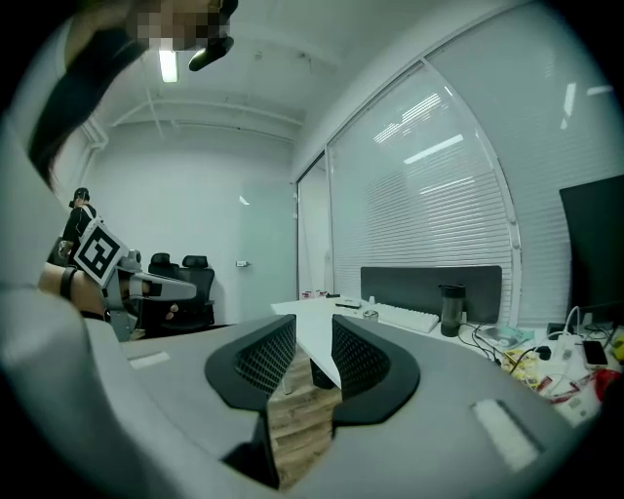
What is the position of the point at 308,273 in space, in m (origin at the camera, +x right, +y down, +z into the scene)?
(-0.069, 0.426, 2.196)

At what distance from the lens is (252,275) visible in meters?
1.90

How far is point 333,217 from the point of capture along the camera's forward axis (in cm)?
134.7

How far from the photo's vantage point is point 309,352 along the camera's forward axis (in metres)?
0.43

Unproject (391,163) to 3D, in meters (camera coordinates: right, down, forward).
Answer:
(0.502, -0.527, 0.806)

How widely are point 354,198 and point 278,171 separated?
1608 millimetres

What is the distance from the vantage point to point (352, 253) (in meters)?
1.11

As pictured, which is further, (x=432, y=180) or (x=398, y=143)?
(x=398, y=143)

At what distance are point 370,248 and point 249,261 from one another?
159.0 cm

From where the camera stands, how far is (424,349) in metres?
0.05

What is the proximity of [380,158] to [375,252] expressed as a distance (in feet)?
2.16

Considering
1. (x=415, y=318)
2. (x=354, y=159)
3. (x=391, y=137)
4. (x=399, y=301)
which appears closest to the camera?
(x=415, y=318)

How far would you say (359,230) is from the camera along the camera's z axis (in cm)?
106.1

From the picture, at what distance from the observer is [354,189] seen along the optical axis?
1.12m

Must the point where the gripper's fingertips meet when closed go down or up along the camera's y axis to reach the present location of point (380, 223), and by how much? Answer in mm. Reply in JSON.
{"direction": "up", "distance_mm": 192}

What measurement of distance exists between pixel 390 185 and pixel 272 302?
6.408 feet

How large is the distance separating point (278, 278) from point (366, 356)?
2060 mm

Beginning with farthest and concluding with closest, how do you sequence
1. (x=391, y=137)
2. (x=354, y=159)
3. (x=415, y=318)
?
(x=354, y=159)
(x=391, y=137)
(x=415, y=318)

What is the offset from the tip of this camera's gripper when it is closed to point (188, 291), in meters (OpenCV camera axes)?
(-0.179, 0.017, 0.069)

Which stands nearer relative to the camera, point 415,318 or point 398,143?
point 415,318

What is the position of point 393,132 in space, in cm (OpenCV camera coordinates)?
(53.8, -76.0, 76.7)

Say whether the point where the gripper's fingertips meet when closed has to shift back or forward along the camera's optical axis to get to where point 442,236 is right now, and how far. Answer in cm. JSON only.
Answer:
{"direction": "forward", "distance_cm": 45.4}

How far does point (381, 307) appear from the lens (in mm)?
732

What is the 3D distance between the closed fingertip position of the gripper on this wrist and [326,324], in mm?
637

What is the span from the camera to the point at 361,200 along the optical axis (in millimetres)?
1051

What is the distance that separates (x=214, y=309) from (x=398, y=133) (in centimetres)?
263.3

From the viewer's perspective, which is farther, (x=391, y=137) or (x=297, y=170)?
(x=297, y=170)
